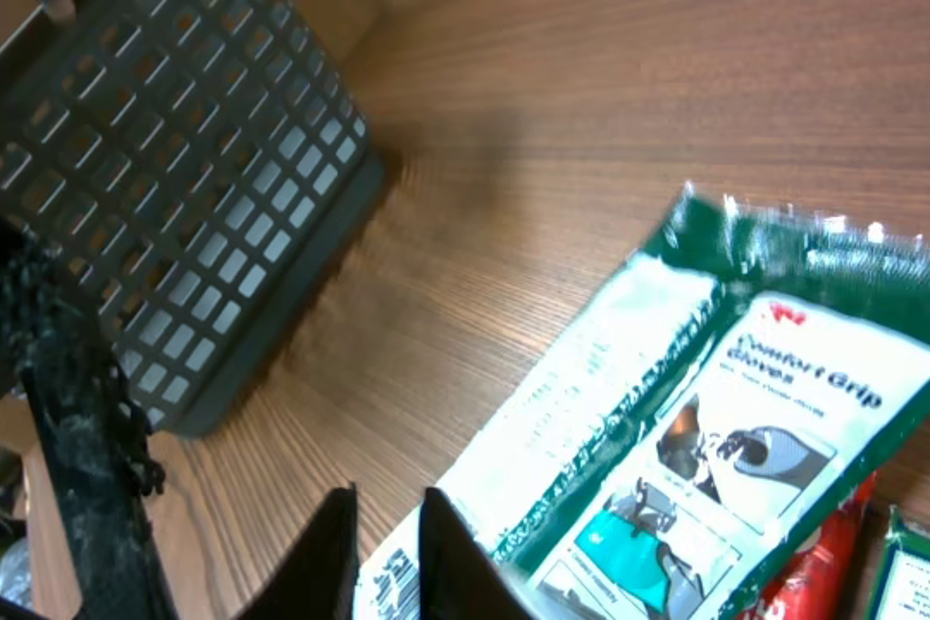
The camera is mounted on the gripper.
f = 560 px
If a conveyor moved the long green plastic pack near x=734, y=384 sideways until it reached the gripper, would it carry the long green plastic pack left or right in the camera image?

left

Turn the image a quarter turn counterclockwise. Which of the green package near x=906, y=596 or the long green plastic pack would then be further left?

the long green plastic pack

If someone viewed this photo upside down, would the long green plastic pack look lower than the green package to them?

yes

